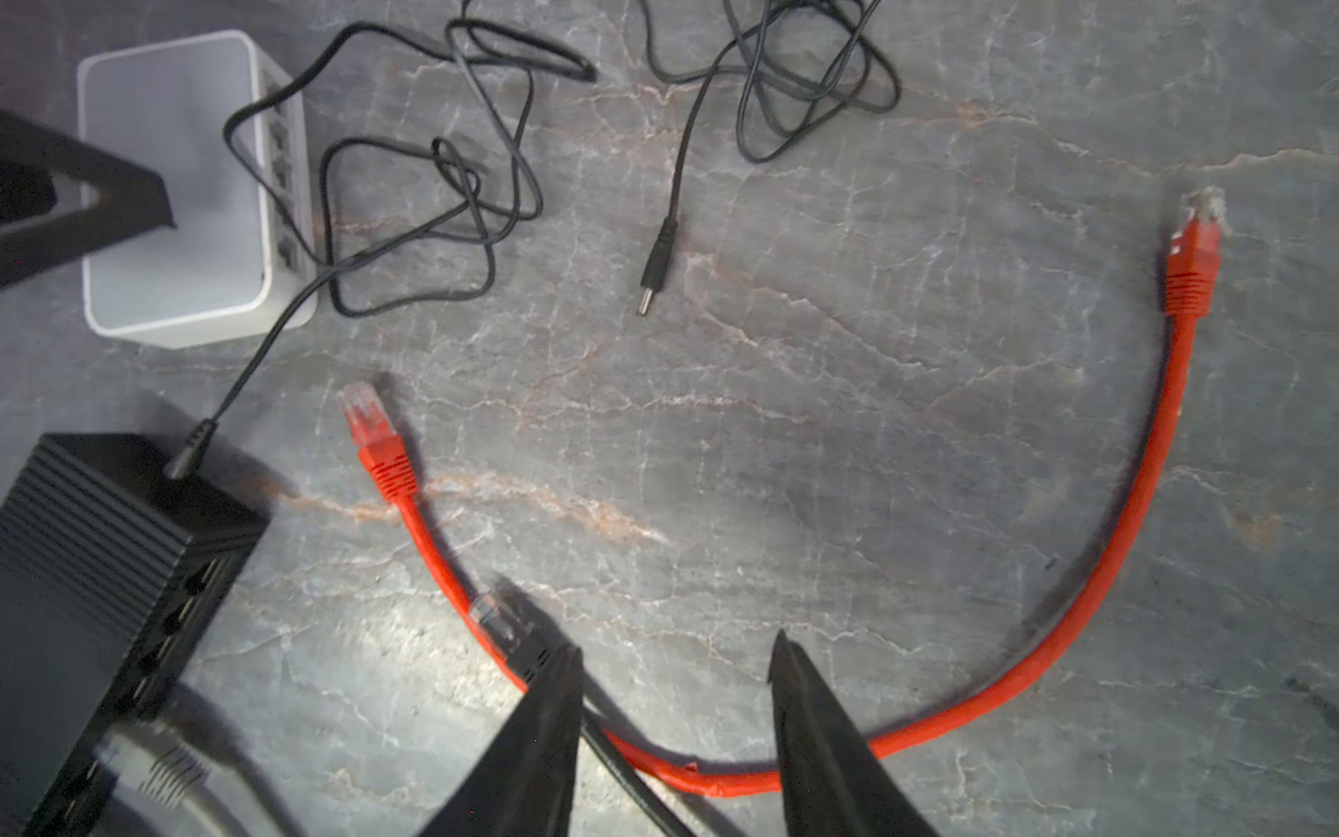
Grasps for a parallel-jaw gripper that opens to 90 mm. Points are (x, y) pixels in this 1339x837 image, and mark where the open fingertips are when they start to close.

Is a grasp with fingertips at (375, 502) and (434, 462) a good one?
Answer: Yes

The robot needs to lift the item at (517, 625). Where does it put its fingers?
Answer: [[398, 552], [453, 520]]

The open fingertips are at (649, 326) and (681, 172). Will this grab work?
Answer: No

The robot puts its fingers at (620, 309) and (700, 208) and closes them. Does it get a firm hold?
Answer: No

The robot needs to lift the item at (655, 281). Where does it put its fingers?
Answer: [[628, 239], [699, 264]]

